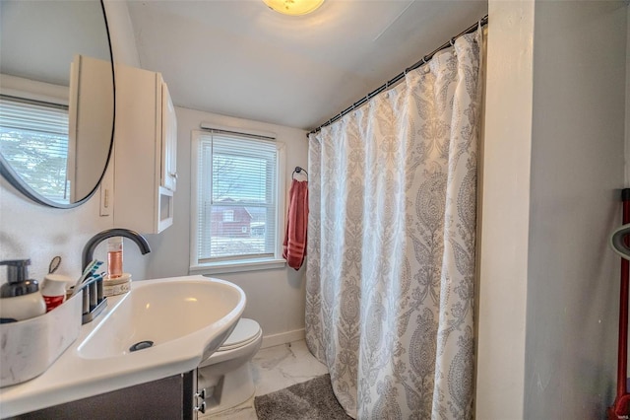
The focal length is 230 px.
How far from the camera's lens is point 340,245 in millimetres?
1584

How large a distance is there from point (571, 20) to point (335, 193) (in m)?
1.30

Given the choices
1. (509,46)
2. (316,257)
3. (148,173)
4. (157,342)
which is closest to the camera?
(509,46)

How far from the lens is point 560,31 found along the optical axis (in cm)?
71

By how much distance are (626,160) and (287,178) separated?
6.41 ft

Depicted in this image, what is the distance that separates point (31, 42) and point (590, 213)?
5.54 feet

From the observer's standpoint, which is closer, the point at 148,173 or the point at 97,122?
the point at 97,122

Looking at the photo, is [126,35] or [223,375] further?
[223,375]

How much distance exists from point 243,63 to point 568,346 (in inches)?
76.4

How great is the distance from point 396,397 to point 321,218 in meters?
1.17

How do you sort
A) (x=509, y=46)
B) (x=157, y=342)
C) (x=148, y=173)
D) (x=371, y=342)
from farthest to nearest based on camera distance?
1. (x=371, y=342)
2. (x=148, y=173)
3. (x=157, y=342)
4. (x=509, y=46)

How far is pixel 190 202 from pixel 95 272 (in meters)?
1.24

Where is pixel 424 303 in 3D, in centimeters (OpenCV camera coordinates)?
(49, 41, 103)

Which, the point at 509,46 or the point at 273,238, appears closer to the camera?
the point at 509,46

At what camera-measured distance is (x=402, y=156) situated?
111cm

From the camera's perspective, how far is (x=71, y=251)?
72cm

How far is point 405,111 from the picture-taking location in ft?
3.64

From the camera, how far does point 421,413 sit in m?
1.05

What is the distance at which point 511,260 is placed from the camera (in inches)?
26.6

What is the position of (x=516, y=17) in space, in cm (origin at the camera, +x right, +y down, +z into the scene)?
(59, -56, 68)

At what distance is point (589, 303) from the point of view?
805 mm

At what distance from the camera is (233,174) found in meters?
2.04

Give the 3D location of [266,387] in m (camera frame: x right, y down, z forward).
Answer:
(-0.33, 1.20, 1.57)
